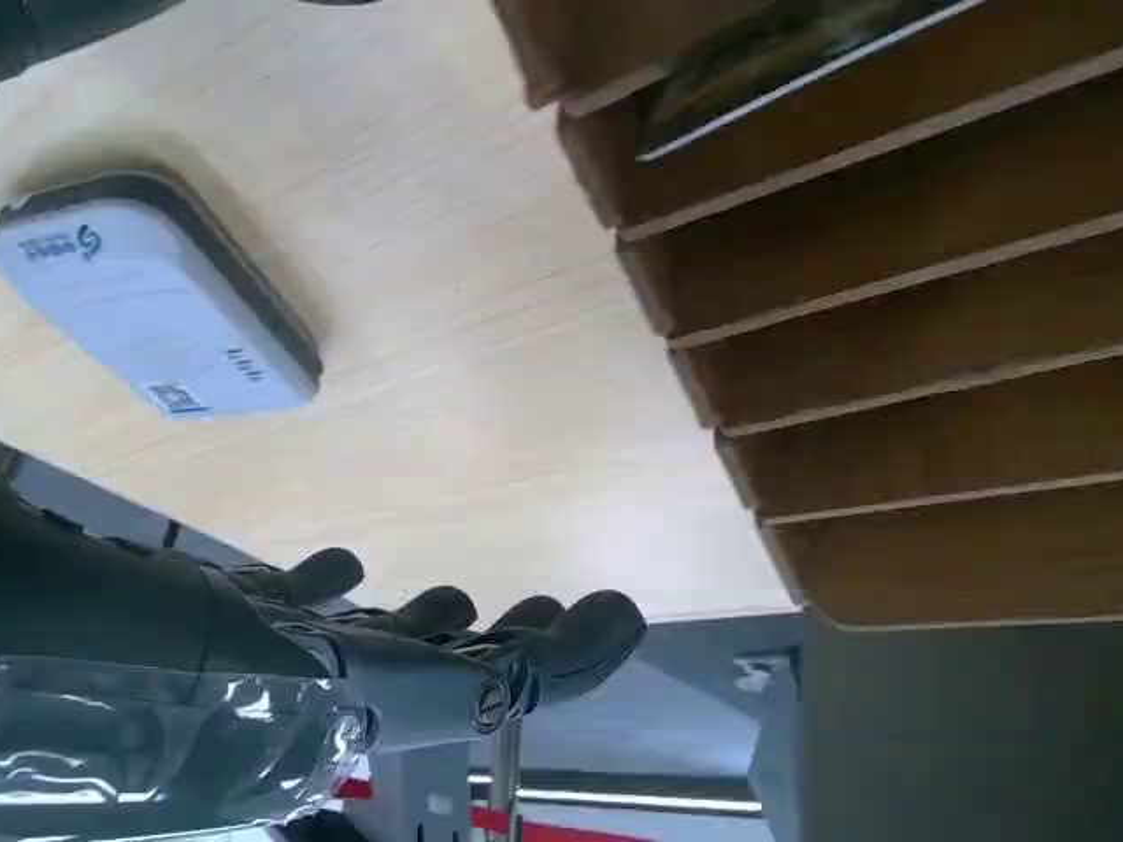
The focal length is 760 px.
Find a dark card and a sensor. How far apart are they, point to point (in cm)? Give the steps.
Dark card: at (781, 53), depth ≈ 10.4 cm
Sensor: at (148, 290), depth ≈ 30.7 cm
Difference across the image ≈ 16.9 cm
Depth difference = 30.7 − 10.4 = 20.3 cm
Total distance = √(difference across the image² + depth difference²) = √(16.9² + 20.3²) = 26.4 cm
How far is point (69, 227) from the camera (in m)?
0.28
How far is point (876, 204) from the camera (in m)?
0.15
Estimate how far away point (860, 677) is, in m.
0.27
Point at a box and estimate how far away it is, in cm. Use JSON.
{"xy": [972, 316], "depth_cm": 15.7}
